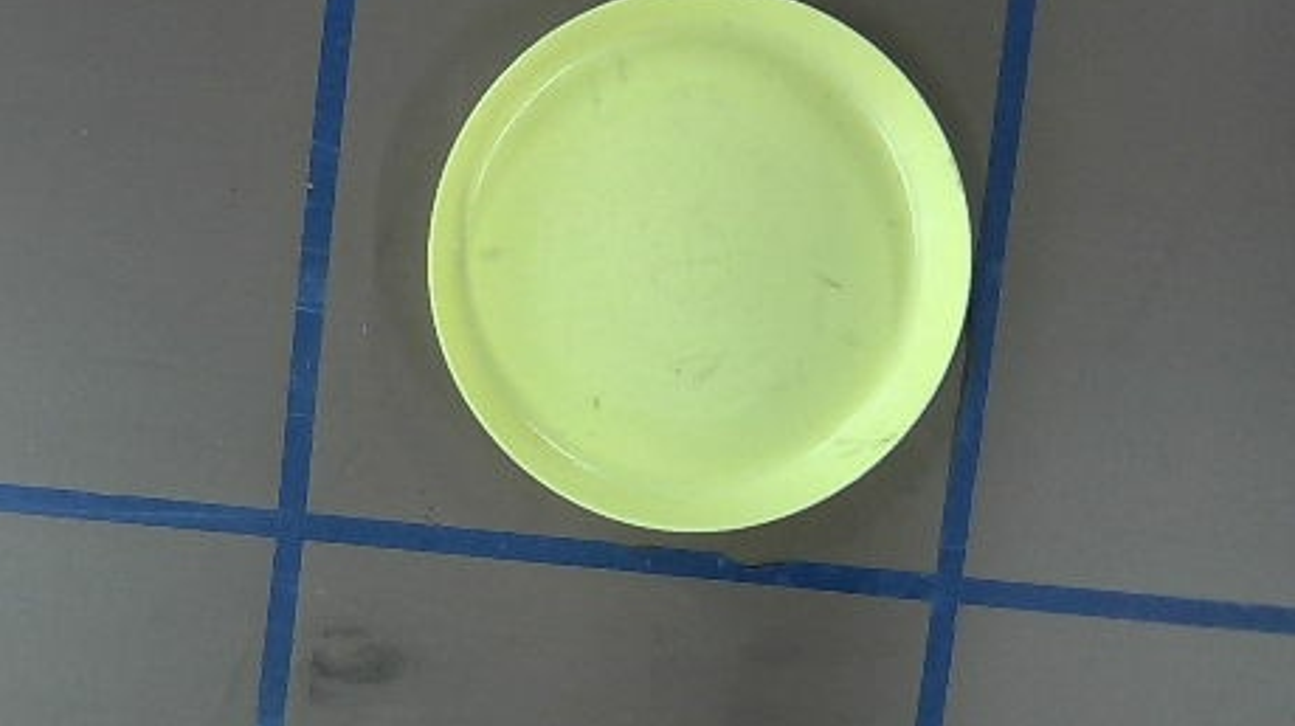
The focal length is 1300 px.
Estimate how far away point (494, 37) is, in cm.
45.1
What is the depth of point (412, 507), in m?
0.463
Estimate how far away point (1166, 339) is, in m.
0.466
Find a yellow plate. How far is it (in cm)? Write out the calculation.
Position in the image: (696, 254)
Edges: (426, 260), (969, 260)
Size in the image = 969 - 426 = 543 px
True size ~ 18.7 cm
Depth = focal length * true size / size in the image = 1300 * 18.7 / 543 = 44.8 cm
